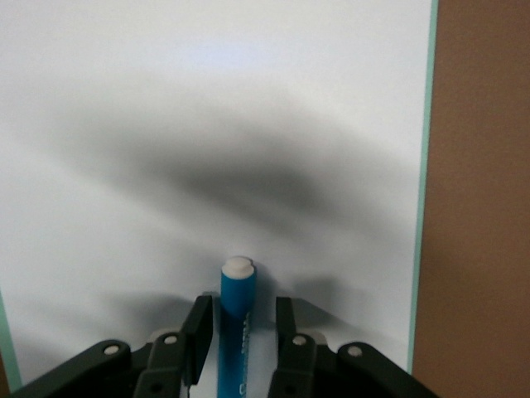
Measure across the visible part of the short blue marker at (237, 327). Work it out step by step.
Physical size ≈ 1.4 cm
Edges: (220, 327), (249, 328)
Size in pixels = √((249 - 220)² + (328 - 327)²) = 29 px
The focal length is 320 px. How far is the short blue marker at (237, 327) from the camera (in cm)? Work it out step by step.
Distance = focal length × physical size / size in pixels = 320 × 1.4 / 29 = 15.4 cm
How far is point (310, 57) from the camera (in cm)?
13.9
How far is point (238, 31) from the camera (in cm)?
13.7
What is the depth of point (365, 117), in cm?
14.4
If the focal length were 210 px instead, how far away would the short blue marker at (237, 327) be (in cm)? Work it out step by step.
Distance = focal length × physical size / size in pixels = 210 × 1.4 / 29 = 10.1 cm
